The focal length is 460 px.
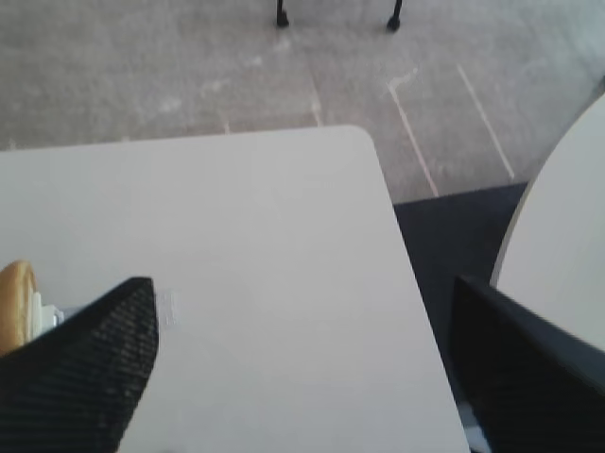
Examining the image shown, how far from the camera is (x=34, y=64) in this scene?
1512 mm

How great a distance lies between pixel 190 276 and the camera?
1.646 feet

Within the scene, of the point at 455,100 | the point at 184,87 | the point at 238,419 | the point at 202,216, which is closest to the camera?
the point at 238,419

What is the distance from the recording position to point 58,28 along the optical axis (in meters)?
1.59

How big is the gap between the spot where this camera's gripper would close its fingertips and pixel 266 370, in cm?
38.0

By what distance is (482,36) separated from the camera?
195.0 centimetres

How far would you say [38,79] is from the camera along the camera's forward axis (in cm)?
149.0

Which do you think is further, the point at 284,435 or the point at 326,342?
the point at 326,342

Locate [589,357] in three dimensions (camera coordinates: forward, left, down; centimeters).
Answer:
(8.0, -4.9, 2.5)

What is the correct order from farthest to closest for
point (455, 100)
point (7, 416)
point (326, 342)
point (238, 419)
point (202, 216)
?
point (455, 100) > point (202, 216) > point (326, 342) > point (238, 419) > point (7, 416)

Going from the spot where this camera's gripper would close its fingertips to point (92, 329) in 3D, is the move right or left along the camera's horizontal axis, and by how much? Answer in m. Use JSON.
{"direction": "left", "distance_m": 0.040}

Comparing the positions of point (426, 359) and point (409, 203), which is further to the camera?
point (409, 203)

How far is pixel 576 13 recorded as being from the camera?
2.13m

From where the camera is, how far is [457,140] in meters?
1.69

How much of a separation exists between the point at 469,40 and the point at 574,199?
142.0cm

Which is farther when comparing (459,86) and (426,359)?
(459,86)

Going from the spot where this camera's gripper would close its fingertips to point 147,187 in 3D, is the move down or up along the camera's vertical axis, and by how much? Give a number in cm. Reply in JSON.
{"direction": "up", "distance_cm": 5.3}

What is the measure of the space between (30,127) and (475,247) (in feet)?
4.60

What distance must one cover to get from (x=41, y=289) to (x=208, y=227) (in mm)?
177

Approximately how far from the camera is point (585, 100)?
190.5 cm

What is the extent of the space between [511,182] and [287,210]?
1334 millimetres

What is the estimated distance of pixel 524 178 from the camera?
1.67 meters

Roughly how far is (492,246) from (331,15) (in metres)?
1.10

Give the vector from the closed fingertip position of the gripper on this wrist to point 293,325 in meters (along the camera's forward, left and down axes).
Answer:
(0.376, 0.012, 0.098)

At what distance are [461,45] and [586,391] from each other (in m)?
2.06

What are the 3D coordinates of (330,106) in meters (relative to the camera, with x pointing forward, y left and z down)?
(1.657, -0.091, -0.380)

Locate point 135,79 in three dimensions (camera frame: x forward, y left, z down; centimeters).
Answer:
(155.5, 56.7, -44.2)
